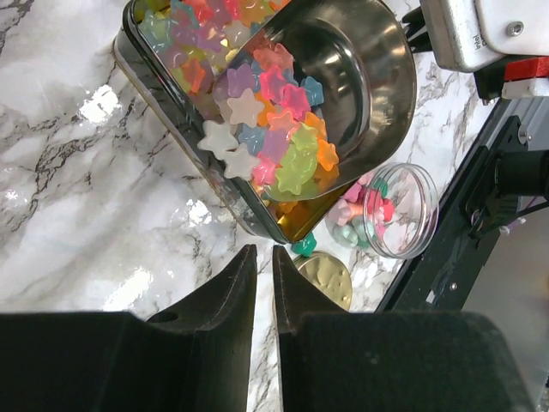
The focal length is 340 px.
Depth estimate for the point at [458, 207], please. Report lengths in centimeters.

44.0cm

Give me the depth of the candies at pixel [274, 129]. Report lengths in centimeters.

19.6cm

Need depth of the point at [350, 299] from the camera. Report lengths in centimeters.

32.3cm

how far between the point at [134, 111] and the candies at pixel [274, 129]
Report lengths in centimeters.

9.5cm

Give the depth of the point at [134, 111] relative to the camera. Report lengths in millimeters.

217mm

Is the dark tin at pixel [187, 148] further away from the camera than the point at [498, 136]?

no

